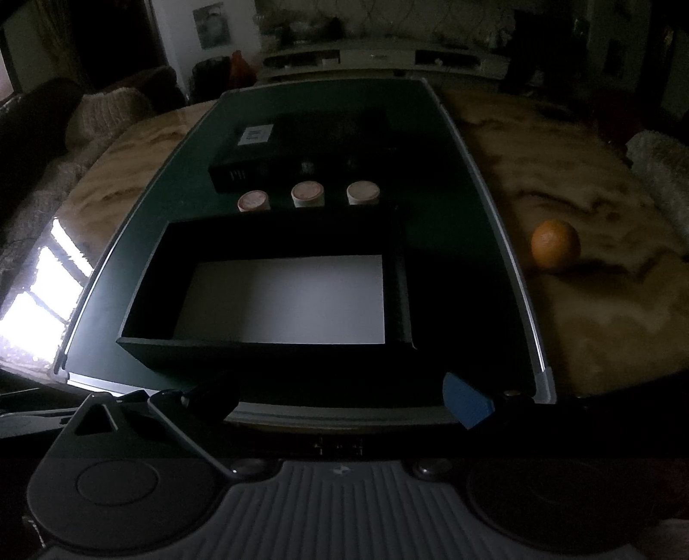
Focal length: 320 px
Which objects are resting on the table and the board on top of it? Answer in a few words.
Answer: Open black tray, closed black box, three small round-topped items, an orange
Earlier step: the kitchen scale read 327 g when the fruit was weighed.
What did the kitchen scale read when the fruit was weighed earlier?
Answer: The kitchen scale read 327 g.
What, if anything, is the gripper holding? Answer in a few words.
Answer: Nothing, as far as visible
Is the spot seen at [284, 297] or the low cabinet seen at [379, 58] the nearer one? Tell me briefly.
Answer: The spot seen at [284, 297].
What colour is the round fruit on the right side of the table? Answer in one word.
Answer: Orange
